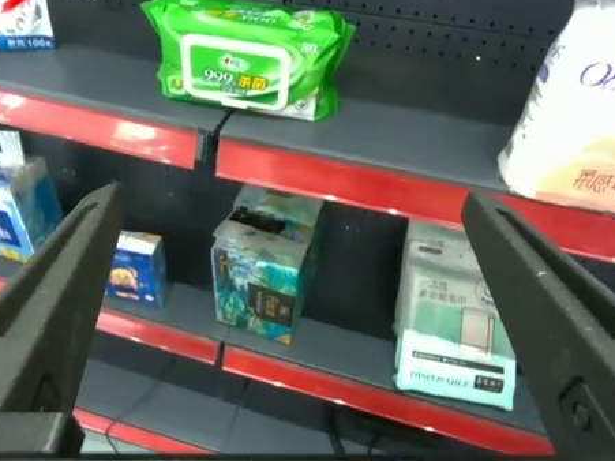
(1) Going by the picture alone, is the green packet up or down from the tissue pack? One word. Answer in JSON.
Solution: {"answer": "up"}
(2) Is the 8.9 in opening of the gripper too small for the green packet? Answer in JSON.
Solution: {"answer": false}
